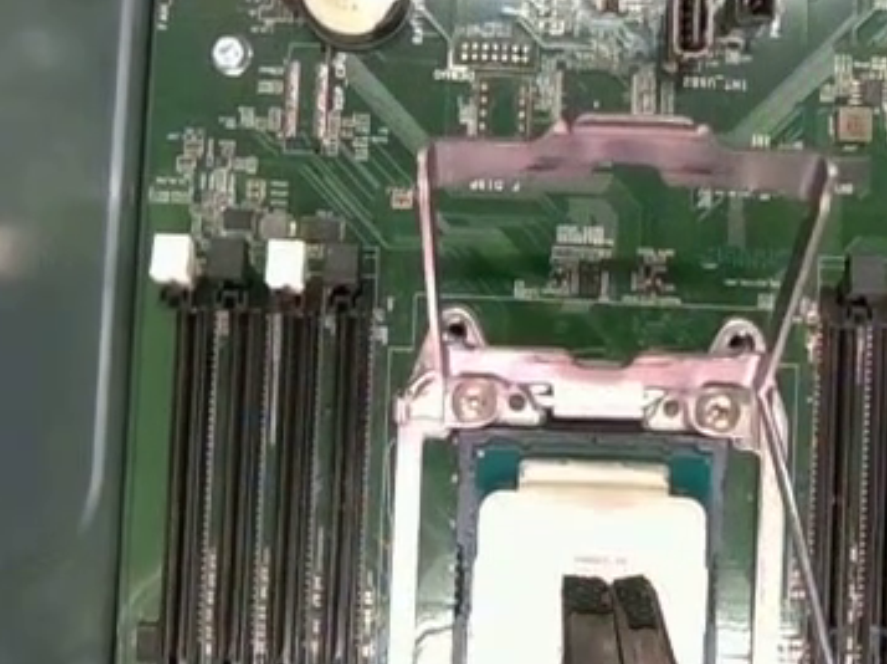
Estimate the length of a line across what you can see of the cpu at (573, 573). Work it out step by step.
Real size ≈ 4.4 cm
Edges: (473, 573), (709, 573)
Size in pixels = 709 - 473 = 236 px
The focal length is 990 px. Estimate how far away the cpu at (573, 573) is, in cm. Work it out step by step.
Distance = focal length · real size / size in pixels = 990 · 4.4 / 236 = 18.5 cm
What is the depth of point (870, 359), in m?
0.190
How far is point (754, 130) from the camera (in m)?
0.195
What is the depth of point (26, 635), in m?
0.160
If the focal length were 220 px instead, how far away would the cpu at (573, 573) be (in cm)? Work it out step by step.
Distance = focal length · real size / size in pixels = 220 · 4.4 / 236 = 4.1 cm
